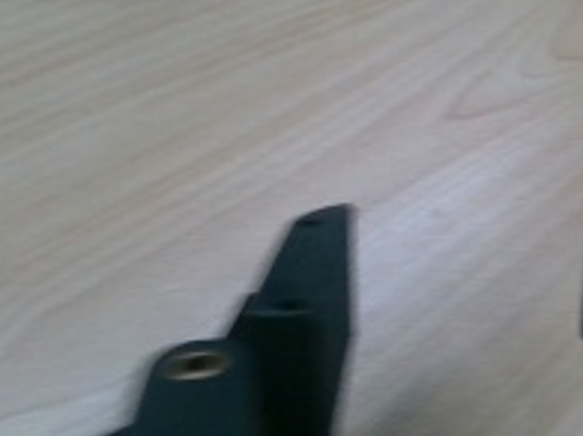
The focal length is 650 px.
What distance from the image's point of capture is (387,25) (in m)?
0.195

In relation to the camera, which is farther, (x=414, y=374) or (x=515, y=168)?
(x=515, y=168)

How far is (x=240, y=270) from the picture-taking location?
14.3 centimetres

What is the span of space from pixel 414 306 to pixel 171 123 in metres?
0.077

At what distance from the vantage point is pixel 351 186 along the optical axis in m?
0.157

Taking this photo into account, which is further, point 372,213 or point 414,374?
point 372,213

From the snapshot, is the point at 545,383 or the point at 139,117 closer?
the point at 545,383

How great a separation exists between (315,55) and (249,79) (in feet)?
0.069

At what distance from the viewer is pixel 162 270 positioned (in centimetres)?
14.3

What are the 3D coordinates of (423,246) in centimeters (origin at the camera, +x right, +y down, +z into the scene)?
(3.0, 0.6, 14.6)

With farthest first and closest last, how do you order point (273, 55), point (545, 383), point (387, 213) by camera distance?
point (273, 55) → point (387, 213) → point (545, 383)

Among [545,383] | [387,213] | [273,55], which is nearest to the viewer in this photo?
[545,383]

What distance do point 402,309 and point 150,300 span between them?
0.051 meters

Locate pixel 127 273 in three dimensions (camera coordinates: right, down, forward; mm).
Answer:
(-33, 12, 143)

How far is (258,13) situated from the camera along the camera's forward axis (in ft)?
0.645

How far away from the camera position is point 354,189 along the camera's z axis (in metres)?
0.156

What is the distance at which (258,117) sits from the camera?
6.71 inches

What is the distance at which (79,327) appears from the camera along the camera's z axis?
0.136 metres

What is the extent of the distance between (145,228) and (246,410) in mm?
93

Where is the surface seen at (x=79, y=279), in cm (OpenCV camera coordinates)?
(-4.2, 1.3, 14.2)

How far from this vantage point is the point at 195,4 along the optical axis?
19.9 cm

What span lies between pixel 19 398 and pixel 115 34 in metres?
0.104

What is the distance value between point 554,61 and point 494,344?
0.327 ft
